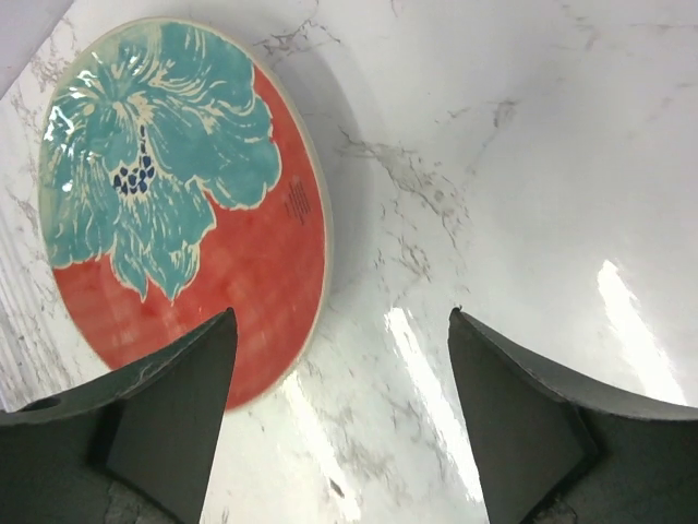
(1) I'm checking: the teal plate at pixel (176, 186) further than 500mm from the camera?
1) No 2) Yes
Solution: 1)
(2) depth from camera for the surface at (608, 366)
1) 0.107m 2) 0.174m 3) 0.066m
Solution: 2)
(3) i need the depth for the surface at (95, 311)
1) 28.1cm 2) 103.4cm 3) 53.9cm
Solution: 1)
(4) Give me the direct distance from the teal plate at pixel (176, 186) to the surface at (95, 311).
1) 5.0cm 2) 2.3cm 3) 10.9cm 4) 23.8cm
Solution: 3)
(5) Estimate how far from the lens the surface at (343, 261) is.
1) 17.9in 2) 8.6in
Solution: 2)
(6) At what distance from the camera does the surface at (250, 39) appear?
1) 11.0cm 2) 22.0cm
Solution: 2)
